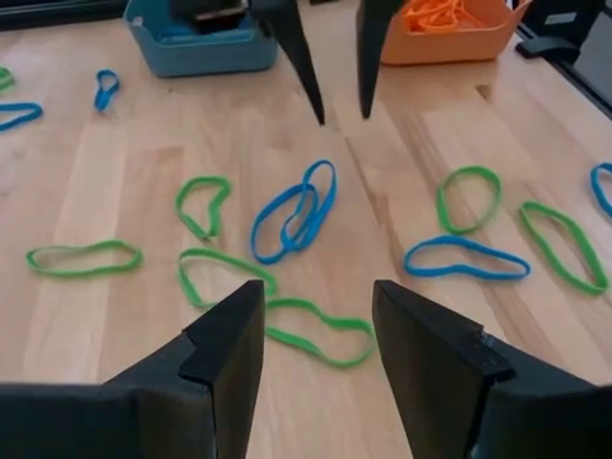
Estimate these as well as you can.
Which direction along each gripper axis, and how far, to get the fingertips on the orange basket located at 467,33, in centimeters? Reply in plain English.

The gripper-frame move from the fingertips to the orange basket located at 467,33 is 16.5 cm to the right, 10.1 cm up and 33.7 cm forward.

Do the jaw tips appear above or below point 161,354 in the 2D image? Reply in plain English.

The jaw tips appear above point 161,354 in the 2D image.

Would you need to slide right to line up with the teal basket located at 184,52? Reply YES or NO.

NO

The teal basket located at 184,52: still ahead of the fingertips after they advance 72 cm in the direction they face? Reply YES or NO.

NO

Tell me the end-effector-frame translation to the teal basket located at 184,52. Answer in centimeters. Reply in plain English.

In the end effector's own frame, reaching the teal basket located at 184,52 takes a move of 10.8 cm to the left, 8.4 cm up and 34.3 cm forward.

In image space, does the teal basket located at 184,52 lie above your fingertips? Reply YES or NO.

YES.

